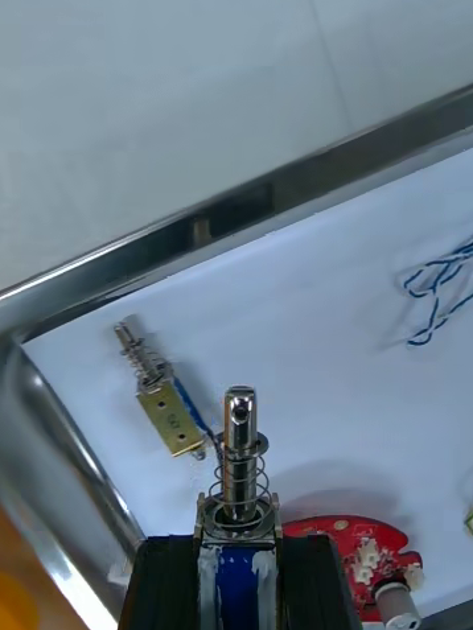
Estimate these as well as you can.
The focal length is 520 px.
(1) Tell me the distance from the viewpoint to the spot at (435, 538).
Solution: 23.8 cm
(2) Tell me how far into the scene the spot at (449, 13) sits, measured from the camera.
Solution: 16.4 cm
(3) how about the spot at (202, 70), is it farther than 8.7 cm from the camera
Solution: yes
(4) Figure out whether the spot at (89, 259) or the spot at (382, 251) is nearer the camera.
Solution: the spot at (89, 259)
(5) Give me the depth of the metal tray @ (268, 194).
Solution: 14.8 cm
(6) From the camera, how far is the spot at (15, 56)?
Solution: 15.6 cm
